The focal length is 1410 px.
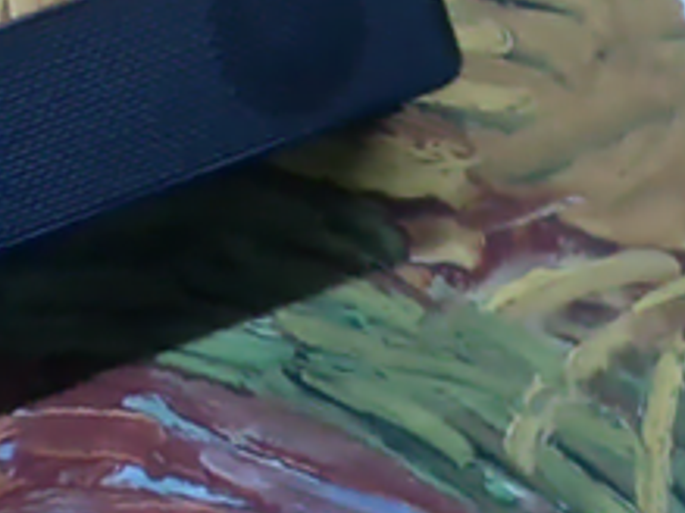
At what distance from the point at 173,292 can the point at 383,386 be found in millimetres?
71

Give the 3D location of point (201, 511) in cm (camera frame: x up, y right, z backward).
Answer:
(-7.7, -4.2, -42.4)

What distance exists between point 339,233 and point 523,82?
0.075 m

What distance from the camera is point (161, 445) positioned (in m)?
0.423

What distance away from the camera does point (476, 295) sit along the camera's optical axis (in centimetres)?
44.7

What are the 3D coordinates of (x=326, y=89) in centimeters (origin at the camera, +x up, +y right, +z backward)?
(4.5, -0.4, -38.3)

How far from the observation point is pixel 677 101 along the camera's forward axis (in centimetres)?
46.4

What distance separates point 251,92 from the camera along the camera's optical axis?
1.242ft

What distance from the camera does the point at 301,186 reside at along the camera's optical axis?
43.8 cm

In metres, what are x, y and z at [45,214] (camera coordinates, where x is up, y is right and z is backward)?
(0.011, -0.078, -0.366)

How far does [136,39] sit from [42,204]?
51 mm

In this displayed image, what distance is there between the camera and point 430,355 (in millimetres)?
442

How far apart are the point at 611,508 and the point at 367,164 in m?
0.130

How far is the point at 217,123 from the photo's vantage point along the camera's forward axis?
0.376m

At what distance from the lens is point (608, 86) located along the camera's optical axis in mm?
460

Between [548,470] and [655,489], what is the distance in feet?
0.111

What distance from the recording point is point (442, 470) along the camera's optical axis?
441mm

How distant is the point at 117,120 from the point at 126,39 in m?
0.022
